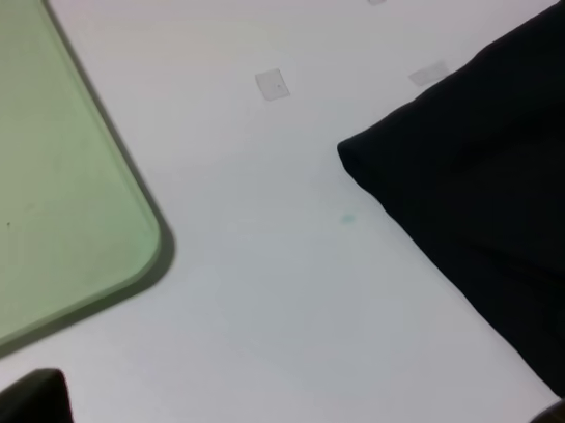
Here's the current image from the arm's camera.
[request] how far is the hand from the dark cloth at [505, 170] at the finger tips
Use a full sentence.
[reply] The dark cloth at [505, 170] sits 34.8 centimetres from the gripper's fingertips.
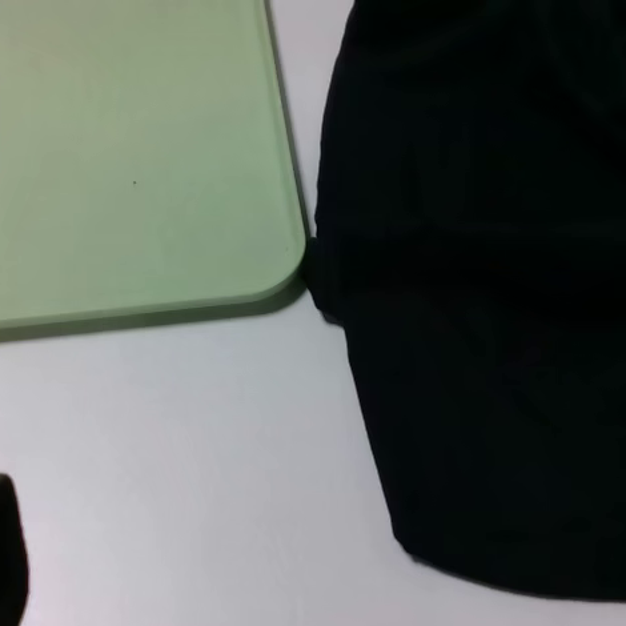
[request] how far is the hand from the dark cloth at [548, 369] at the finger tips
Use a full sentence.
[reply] The dark cloth at [548, 369] sits 29.7 centimetres from the gripper's fingertips.
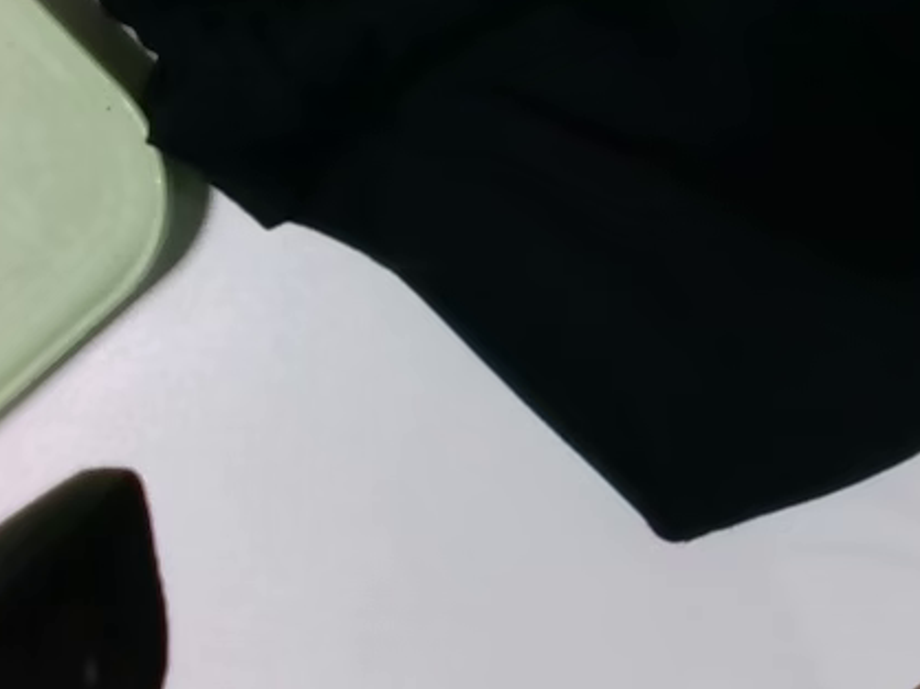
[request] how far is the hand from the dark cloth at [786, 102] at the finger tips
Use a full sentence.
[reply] The dark cloth at [786, 102] sits 20.5 centimetres from the gripper's fingertips.
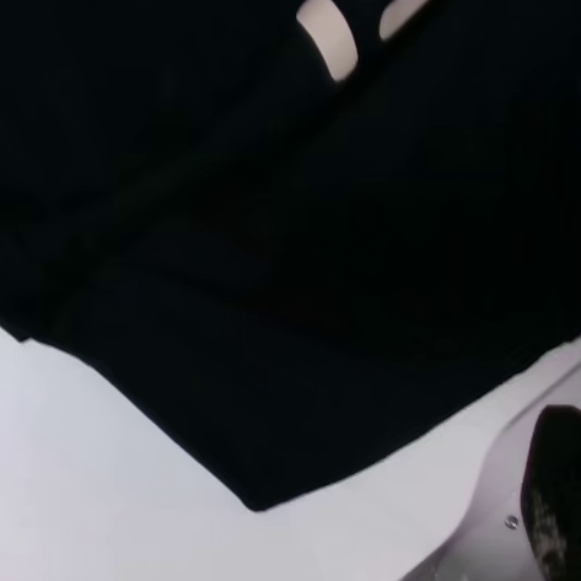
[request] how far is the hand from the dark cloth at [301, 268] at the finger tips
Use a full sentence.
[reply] The dark cloth at [301, 268] sits 21.0 centimetres from the gripper's fingertips.
